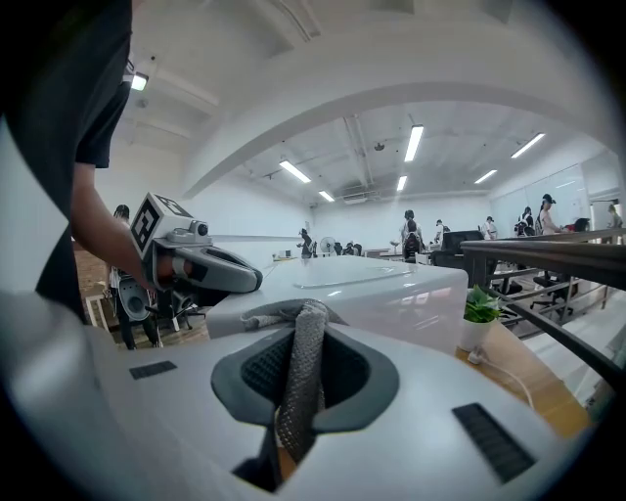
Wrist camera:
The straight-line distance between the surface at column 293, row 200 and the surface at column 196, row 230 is 5.9 meters.
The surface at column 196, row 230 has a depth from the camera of 0.2 meters.
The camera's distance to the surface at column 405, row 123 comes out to 2.5 meters.
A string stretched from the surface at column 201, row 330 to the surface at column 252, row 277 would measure 2.4 meters.
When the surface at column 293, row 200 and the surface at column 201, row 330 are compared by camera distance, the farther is the surface at column 293, row 200.
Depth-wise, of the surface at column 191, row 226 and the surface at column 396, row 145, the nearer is the surface at column 191, row 226.
